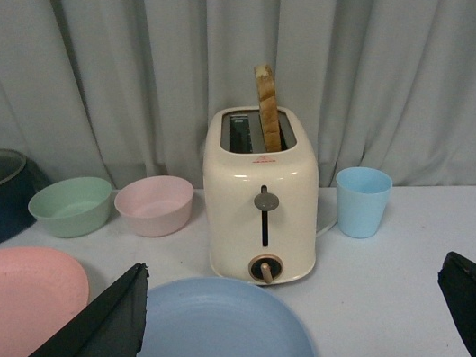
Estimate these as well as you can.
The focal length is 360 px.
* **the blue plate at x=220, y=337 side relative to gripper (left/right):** left
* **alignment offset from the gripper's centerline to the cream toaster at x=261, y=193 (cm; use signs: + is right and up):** (0.2, -11.4)
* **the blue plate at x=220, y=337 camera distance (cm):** 37.1
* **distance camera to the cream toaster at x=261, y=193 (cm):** 35.2
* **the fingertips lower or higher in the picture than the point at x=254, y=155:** lower
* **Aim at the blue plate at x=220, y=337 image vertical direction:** down
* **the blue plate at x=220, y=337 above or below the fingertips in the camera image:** below
